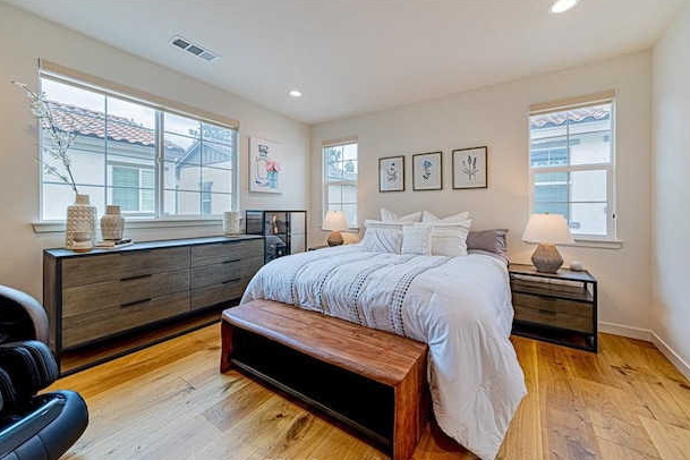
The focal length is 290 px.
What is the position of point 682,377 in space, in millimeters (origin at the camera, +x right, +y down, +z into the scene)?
(2324, 1016, 1914)

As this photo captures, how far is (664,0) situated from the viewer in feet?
6.45

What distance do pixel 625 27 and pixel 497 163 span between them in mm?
1365

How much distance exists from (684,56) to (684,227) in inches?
47.6

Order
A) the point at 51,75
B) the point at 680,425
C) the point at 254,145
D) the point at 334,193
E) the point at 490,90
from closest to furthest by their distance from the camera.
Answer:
the point at 680,425 → the point at 51,75 → the point at 490,90 → the point at 254,145 → the point at 334,193

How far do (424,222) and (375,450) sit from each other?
2.36 meters

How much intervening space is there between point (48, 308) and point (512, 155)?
435cm

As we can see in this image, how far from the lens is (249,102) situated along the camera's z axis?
381 cm

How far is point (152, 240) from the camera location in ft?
9.50

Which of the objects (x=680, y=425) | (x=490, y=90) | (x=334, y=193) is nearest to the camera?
(x=680, y=425)

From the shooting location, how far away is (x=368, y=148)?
4167 mm

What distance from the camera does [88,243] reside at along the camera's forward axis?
2.18m

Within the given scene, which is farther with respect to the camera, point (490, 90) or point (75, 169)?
point (490, 90)

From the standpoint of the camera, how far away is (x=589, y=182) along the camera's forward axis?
9.17ft

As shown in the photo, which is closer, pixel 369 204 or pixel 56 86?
pixel 56 86

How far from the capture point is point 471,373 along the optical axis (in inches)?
53.4

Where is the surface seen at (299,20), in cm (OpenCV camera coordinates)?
(-34, -159, 221)

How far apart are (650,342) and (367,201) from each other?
128 inches

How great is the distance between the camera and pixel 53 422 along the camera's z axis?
125 cm

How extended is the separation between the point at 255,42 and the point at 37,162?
196 cm

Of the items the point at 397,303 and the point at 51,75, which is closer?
the point at 397,303

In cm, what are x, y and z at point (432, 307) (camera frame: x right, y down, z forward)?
(46, 41, 150)

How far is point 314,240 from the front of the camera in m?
4.84
